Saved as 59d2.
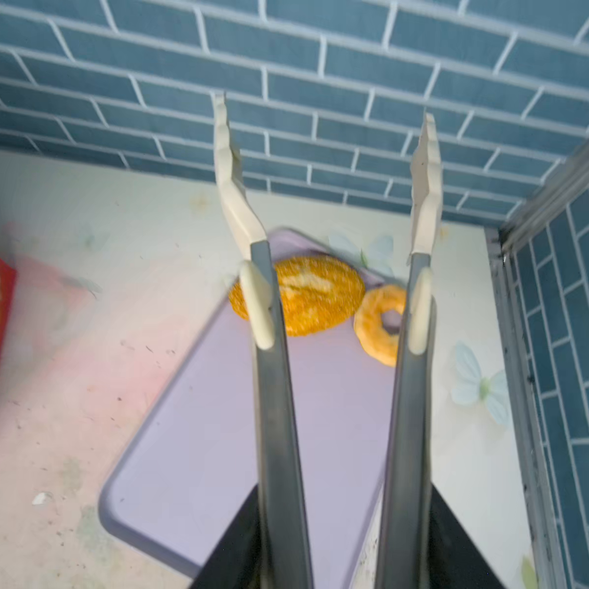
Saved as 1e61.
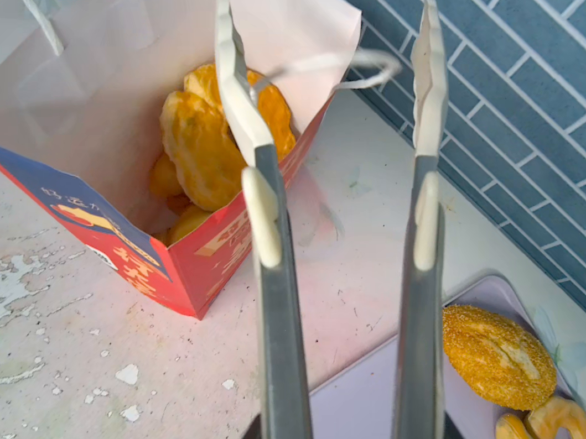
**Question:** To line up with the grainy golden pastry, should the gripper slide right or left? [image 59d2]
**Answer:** right

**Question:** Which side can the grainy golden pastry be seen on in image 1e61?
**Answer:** right

